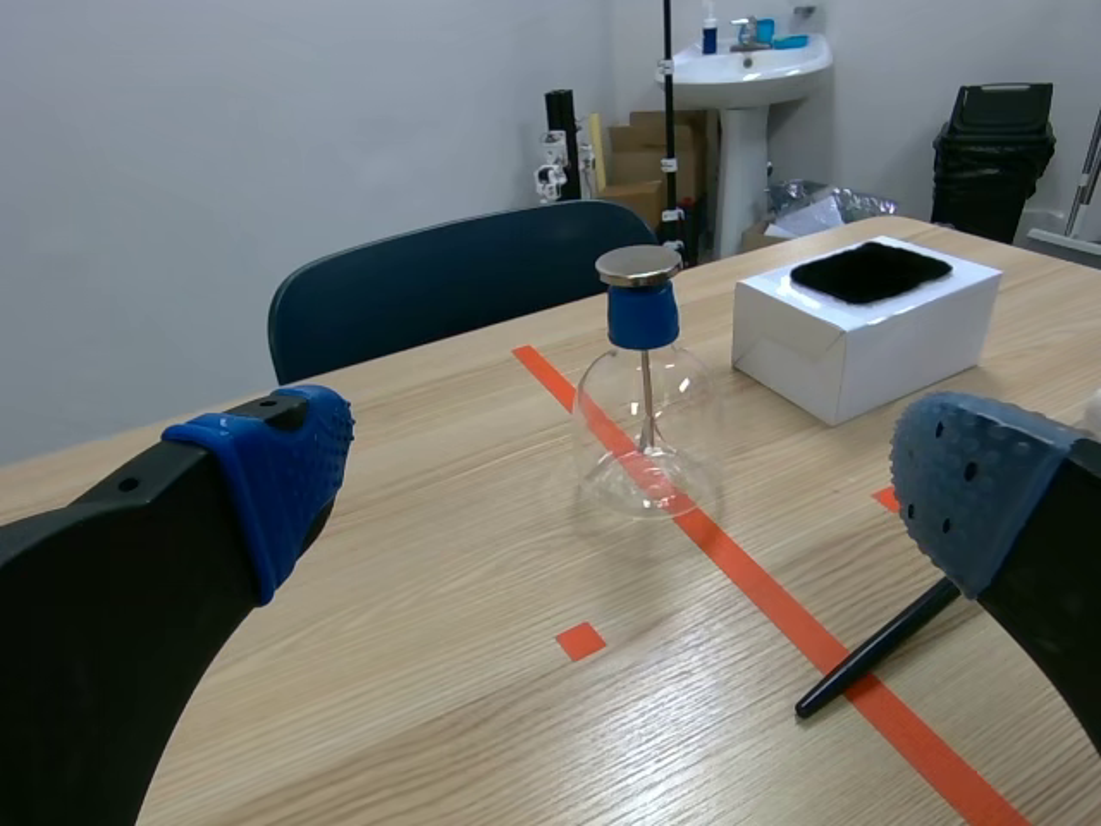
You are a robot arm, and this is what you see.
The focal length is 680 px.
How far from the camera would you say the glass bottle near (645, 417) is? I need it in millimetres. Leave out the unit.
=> 384
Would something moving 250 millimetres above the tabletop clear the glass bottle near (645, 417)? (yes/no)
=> Yes.
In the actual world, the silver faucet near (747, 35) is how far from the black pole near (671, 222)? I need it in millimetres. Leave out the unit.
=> 723
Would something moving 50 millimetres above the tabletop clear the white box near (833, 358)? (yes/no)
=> No.
